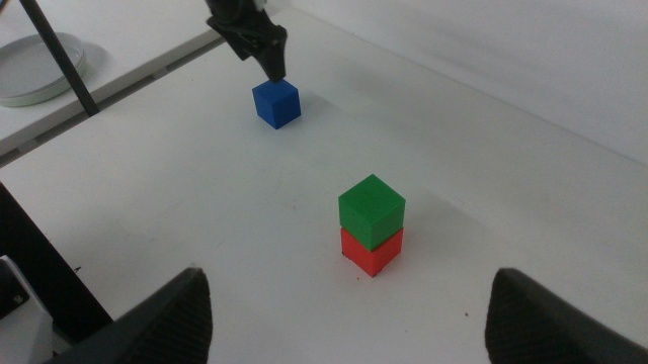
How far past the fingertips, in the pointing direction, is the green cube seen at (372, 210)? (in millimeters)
324 millimeters
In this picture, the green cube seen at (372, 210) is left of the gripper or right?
Right
